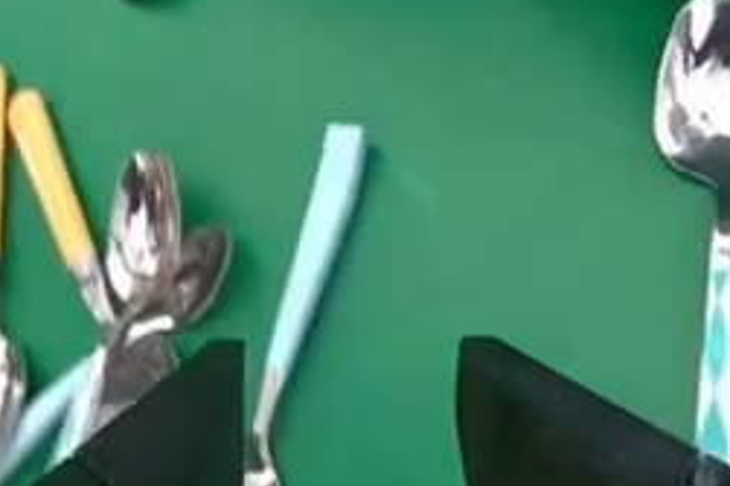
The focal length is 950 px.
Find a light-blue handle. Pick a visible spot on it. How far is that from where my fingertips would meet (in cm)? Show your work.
Where the fingertips would meet: pixel (347, 373), depth ≈ 10.9 cm
Light-blue handle: pixel (341, 164), depth ≈ 32.1 cm
Forward = object depth - fingertip depth = 32.1 - 10.9 = 21.2 cm
Right of the fingertips ≈ 1.8 cm
Down from the fingertips ≈ -3.5 cm
Total distance = sqrt(forward^2 + right^2 + down^2) = sqrt(21.2^2 + 1.8^2 + (-3.5)^2) = 21.6 cm
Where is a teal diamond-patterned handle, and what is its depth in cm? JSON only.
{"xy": [722, 382], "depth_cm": 24.4}
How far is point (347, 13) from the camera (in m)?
0.35
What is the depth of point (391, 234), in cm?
31.3
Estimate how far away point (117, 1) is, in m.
0.41
